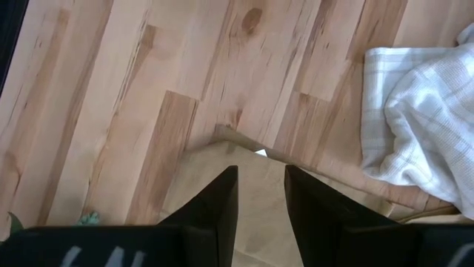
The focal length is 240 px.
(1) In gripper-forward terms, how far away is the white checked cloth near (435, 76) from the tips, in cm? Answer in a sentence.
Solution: To be level with the white checked cloth, the gripper must still advance 14.6 centimeters.
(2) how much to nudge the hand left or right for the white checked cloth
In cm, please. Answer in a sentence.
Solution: Measured left/right from the fingertips, the white checked cloth sits 18.2 centimeters right.
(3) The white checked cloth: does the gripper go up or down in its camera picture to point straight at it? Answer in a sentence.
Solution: To face the white checked cloth head-on, the arm should shift in its camera frame up.
